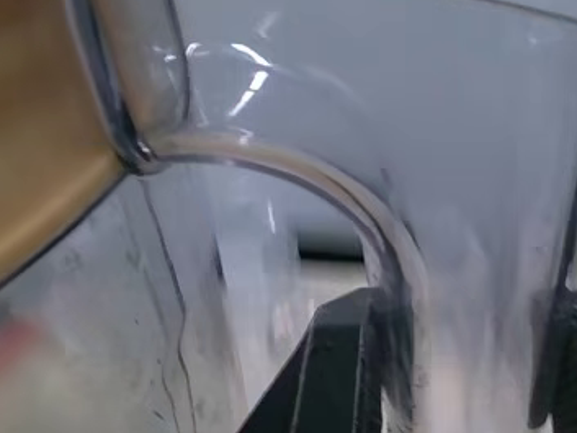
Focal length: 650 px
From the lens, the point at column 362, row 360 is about 2.8 inches away.
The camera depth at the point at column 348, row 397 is 2.6 inches.
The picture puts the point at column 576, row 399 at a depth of 2.8 inches.
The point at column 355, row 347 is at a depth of 2.9 inches.
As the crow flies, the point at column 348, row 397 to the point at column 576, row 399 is 1.1 inches.
